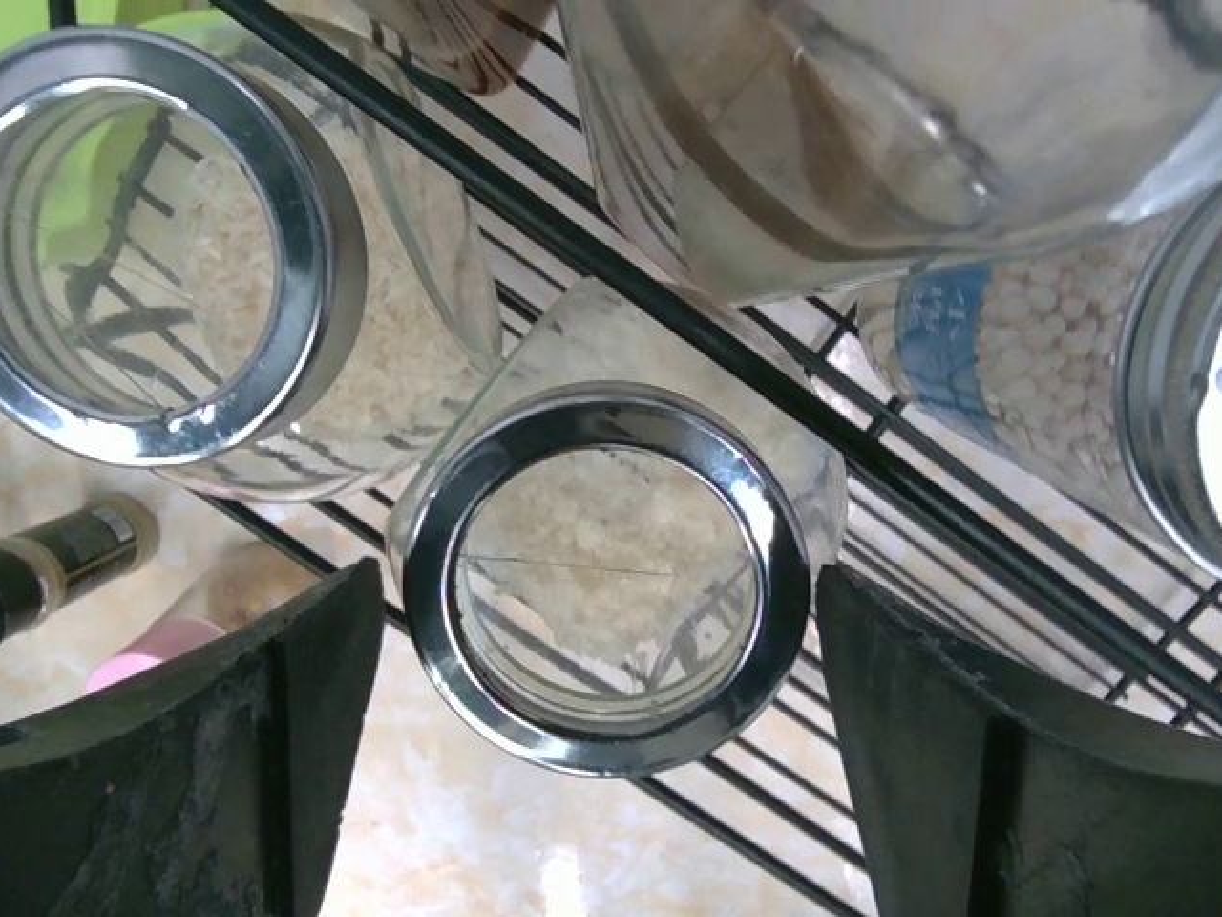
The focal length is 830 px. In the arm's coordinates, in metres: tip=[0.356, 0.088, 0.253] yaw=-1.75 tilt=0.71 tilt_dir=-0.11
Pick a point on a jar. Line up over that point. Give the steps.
Jar: at (617, 516)
Where the gripper would land: (599, 578)
Error right in the picture ≈ 0.004 m
Error up in the picture ≈ 0.013 m
Picture right, in the arm's axes = (cos(yaw), sin(yaw)) = (cos(-1.75), sin(-1.75)) = (-0.178, -0.984)
Picture up, in the arm's axes = (-sin(yaw), cos(yaw)) = (0.984, -0.178)
Move = error right × picture right + error up × picture up = 0.004 × (-0.178, -0.984) + 0.013 × (0.984, -0.178) = (0.012, -0.006) m
New position = tip + move = (0.356, 0.088) + (0.012, -0.006) = (0.368, 0.082) m
Distance to move = √(0.012² + (-0.006)²) = 0.013 m
Lined up to begin with (within 0.02 m)? 0.013 < 0.02, so yes
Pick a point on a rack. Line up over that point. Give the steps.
Rack: at (1016, 568)
Where the gripper would land: (599, 578)
Error right in the picture ≈ 0.069 m
Error up in the picture ≈ 0.006 m
Picture right, in the arm's axes = (cos(yaw), sin(yaw)) = (cos(-1.75), sin(-1.75)) = (-0.178, -0.984)
Picture up, in the arm's axes = (-sin(yaw), cos(yaw)) = (0.984, -0.178)
Move = error right × picture right + error up × picture up = 0.069 × (-0.178, -0.984) + 0.006 × (0.984, -0.178) = (-0.006, -0.069) m
New position = tip + move = (0.356, 0.088) + (-0.006, -0.069) = (0.350, 0.019) m
Distance to move = √((-0.006)² + (-0.069)²) = 0.069 m
Lined up to begin with (within 0.02 m)? 0.069 ≥ 0.02, so no
